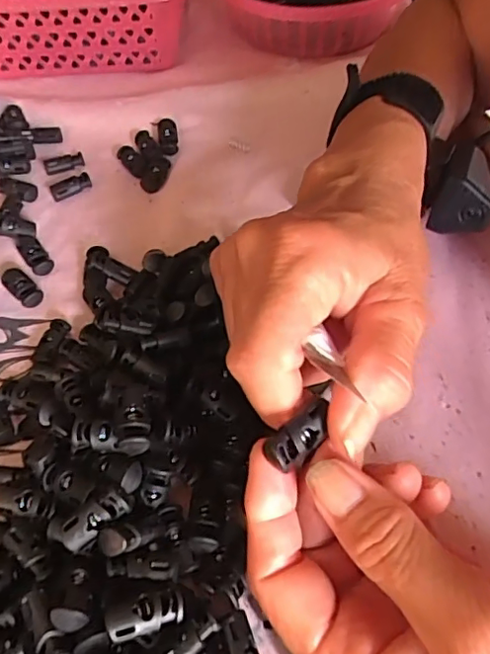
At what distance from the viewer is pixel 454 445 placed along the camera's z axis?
0.262 meters

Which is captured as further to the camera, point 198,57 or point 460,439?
point 198,57

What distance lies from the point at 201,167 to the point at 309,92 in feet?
0.350

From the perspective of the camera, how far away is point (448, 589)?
15.4cm

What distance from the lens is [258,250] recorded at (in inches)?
7.71

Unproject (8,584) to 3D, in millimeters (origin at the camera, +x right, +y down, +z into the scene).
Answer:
(-91, 99, 216)

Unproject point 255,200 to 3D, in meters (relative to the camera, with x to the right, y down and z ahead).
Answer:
(0.007, -0.083, 0.356)

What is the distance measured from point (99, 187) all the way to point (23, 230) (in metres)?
0.059

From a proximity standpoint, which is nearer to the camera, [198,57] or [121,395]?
[121,395]

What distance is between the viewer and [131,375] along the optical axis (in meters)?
0.260

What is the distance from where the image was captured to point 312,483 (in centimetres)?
18.2

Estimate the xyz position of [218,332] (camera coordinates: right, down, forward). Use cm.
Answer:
(-1.3, 0.2, 28.1)

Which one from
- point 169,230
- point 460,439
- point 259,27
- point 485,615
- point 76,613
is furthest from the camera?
point 259,27

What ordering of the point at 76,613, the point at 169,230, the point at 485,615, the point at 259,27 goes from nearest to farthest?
the point at 485,615, the point at 76,613, the point at 169,230, the point at 259,27

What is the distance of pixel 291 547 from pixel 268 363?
0.203ft

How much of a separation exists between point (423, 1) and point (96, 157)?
0.794 feet

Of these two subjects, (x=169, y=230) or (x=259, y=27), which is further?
(x=259, y=27)

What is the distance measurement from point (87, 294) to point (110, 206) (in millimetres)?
77

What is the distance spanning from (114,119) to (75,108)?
1.45 inches

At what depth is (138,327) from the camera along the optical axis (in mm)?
277

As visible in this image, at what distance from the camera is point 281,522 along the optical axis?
0.189 meters

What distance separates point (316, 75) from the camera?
16.33 inches

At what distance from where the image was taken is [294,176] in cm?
36.5
